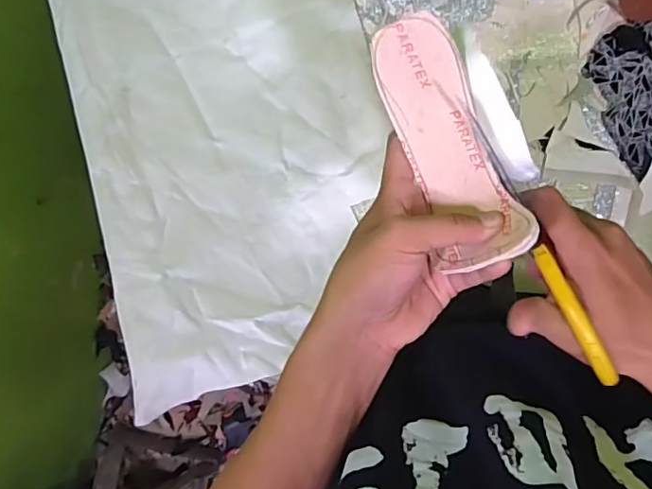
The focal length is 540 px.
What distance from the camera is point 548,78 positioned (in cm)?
63.9

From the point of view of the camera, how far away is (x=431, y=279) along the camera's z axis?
33.4 cm

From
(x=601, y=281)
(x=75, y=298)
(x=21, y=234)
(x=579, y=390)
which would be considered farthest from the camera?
(x=75, y=298)

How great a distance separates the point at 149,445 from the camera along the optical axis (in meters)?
1.552

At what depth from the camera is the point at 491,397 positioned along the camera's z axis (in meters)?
0.319

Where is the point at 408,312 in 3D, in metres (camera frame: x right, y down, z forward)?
(0.050, 0.041, 0.317)

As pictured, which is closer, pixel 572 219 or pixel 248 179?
pixel 572 219

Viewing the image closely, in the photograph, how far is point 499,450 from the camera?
282 millimetres

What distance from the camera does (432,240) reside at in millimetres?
295

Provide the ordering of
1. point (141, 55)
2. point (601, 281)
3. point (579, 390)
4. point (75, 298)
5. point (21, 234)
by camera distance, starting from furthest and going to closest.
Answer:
point (75, 298) > point (21, 234) > point (141, 55) > point (579, 390) > point (601, 281)

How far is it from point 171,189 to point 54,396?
2.787 ft

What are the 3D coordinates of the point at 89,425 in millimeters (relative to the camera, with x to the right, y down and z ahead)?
(-620, 487, 1509)

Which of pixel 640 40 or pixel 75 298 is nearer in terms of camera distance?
pixel 640 40

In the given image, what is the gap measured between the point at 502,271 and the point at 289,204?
43.9cm

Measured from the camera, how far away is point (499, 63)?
64.3 cm

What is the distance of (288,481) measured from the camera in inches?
13.39

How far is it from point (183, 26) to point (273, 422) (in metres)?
0.533

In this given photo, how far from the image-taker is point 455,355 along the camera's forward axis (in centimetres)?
37.0

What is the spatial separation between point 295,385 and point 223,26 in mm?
513

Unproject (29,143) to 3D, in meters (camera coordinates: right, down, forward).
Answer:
(-0.506, -0.169, 1.054)

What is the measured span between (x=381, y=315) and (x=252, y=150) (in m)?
0.445

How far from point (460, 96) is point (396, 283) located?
119 millimetres

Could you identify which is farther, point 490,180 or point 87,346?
point 87,346
